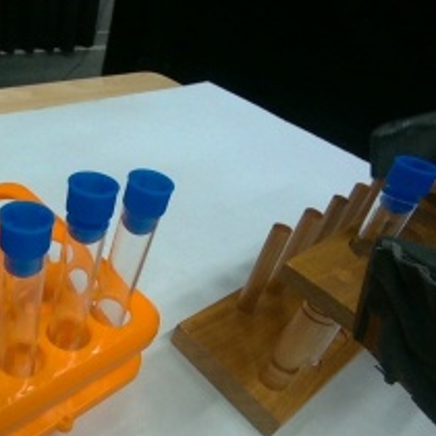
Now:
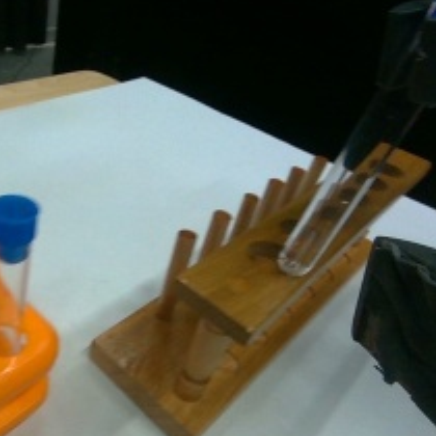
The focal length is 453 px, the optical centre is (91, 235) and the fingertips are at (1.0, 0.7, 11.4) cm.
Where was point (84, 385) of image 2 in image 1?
[167, 367]
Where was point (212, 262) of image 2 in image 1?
[319, 252]
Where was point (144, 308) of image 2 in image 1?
[224, 299]
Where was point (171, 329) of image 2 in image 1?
[252, 320]
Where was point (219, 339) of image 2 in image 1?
[320, 328]
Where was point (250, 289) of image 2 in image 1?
[357, 281]
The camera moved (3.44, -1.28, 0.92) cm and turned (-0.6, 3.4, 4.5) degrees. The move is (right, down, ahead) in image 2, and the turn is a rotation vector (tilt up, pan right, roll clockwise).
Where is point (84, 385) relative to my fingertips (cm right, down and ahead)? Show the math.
In image 1: (167, 367)
Lens distortion: small
Without the rotation = (167, 367) rotated by (0.6, -3.4, -4.5) degrees = (149, 356)
Disparity in x = 149 - 84 = 65 px
Pixels from centre = 149 - 91 = 58 px
Depth = (focal length * move right - pixels from centre * move ahead) / disparity = (453 * 3.44 - 58 * 0.92) / 65 = (1558.32 - 53.36) / 65 = 1504.96 / 65 = 23.2 cm
Right of the camera = (x - centre x) * depth / focal length = (84 - 91) * 23.2 / 453 = -0.4 cm
Down from the camera = (y - centre y) * depth / focal length = (385 - 235) * 23.2 / 453 = 7.7 cm
From the fingertips = (right, down, depth) - fingertips = (-0.4, 7.7, 23.2) - (1.0, 0.7, 11.4) = (-1.4, 7.0, 11.8) cm
Between the fingers? no
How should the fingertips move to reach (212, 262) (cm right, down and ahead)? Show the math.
In image 1: (319, 252)
Lens distortion: small
Without the rotation = (319, 252) rotated by (0.6, -3.4, -4.5) degrees = (287, 230)
Disparity in x = 287 - 212 = 75 px
Pixels from centre = 287 - 91 = 196 px
Depth = (focal length * move right - pixels from centre * move ahead) / disparity = (453 * 3.44 - 196 * 0.92) / 75 = (1558.32 - 180.32) / 75 = 1378 / 75 = 18.4 cm
Right of the camera = (x - centre x) * depth / focal length = (212 - 91) * 18.4 / 453 = 4.9 cm
Down from the camera = (y - centre y) * depth / focal length = (262 - 235) * 18.4 / 453 = 1.1 cm
From the fingertips = (right, down, depth) - fingertips = (4.9, 1.1, 18.4) - (1.0, 0.7, 11.4) = (3.9, 0.4, 7.0) cm
Between the fingers? no
